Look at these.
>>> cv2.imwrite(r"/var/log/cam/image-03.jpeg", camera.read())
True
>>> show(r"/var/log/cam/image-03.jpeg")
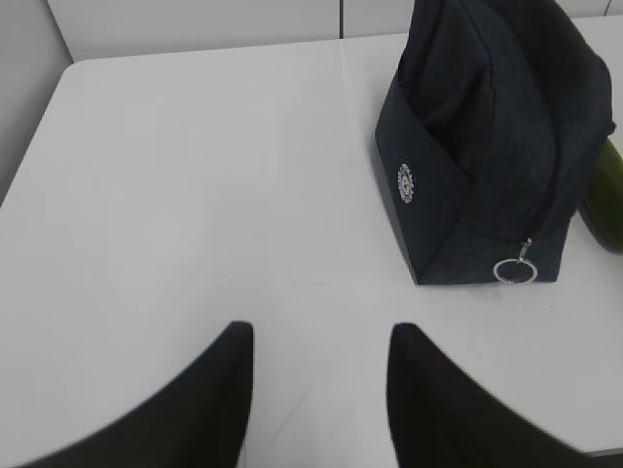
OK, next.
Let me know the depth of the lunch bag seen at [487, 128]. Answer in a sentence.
The z-distance from the camera to the lunch bag seen at [487, 128] is 0.306 metres.
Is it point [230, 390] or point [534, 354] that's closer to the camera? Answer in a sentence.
Of point [230, 390] and point [534, 354], the shallower in depth is point [230, 390].
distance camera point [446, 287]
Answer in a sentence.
The range from the camera to point [446, 287] is 0.408 metres.
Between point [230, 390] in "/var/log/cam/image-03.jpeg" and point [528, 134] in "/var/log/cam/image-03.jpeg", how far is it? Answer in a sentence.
Taking depth into account, point [528, 134] in "/var/log/cam/image-03.jpeg" and point [230, 390] in "/var/log/cam/image-03.jpeg" are 0.270 metres apart.
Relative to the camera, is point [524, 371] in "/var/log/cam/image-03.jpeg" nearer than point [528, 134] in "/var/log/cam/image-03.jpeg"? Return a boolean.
false
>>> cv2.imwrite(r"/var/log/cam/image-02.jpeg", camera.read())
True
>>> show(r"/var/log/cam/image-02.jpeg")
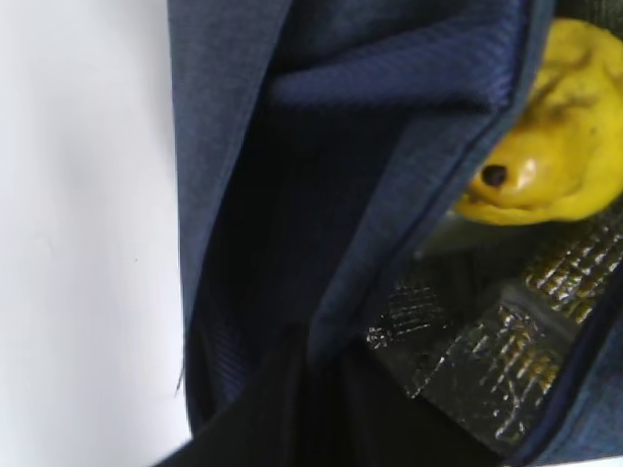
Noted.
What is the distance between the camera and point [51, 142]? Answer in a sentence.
Measured from the camera, point [51, 142] is 0.285 metres away.
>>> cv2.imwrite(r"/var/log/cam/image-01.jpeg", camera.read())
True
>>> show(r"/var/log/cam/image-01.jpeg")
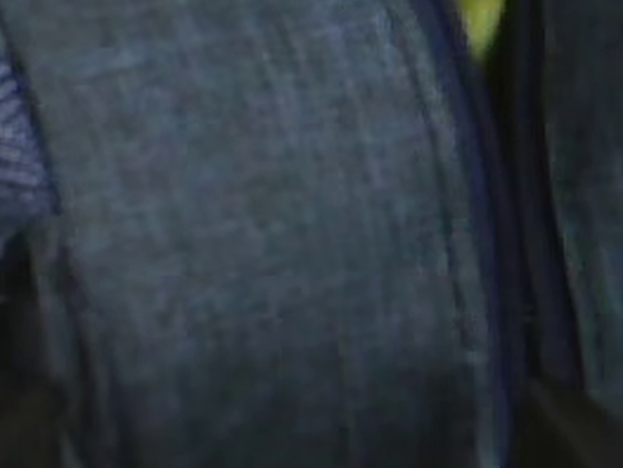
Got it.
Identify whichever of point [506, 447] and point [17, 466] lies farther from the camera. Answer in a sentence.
Of point [506, 447] and point [17, 466], the camera is farther from point [506, 447].
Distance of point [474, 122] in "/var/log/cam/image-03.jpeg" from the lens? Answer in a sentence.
The distance between the lens and point [474, 122] in "/var/log/cam/image-03.jpeg" is 0.321 metres.
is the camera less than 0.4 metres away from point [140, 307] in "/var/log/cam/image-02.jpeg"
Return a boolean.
true
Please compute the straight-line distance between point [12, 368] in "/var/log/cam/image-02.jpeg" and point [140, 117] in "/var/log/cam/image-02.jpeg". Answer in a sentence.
The actual distance between point [12, 368] in "/var/log/cam/image-02.jpeg" and point [140, 117] in "/var/log/cam/image-02.jpeg" is close to 0.169 metres.
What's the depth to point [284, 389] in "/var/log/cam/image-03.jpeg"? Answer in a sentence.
The depth of point [284, 389] in "/var/log/cam/image-03.jpeg" is 0.356 metres.
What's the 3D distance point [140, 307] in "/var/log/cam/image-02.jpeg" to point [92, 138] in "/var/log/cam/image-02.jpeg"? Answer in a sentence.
A string stretched from point [140, 307] in "/var/log/cam/image-02.jpeg" to point [92, 138] in "/var/log/cam/image-02.jpeg" would measure 0.102 metres.
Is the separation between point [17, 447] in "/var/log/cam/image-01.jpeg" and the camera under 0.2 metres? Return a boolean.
true
